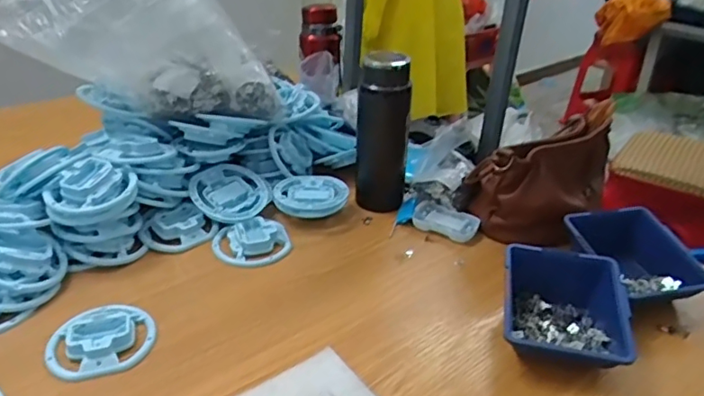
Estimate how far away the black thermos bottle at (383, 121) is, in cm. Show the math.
Endpoints: (387, 50), (378, 212)
Physical size: about 23.2 cm
Size in the image = sqrt((387 - 378)^2 + (212 - 50)^2) = 162 px
Focal length: about 550 px
Depth = focal length * physical size / size in the image = 550 * 23.2 / 162 = 78.8 cm
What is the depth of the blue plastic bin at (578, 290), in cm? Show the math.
Endpoints: (504, 308), (631, 309)
Physical size: about 13.5 cm
Size in the image = sqrt((631 - 504)^2 + (309 - 308)^2) = 127 px
Depth = focal length * physical size / size in the image = 550 * 13.5 / 127 = 58.5 cm
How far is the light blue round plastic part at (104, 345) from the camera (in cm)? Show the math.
Endpoints: (43, 355), (157, 329)
Physical size: about 12.1 cm
Size in the image = sqrt((157 - 43)^2 + (355 - 329)^2) = 117 px
Depth = focal length * physical size / size in the image = 550 * 12.1 / 117 = 56.9 cm
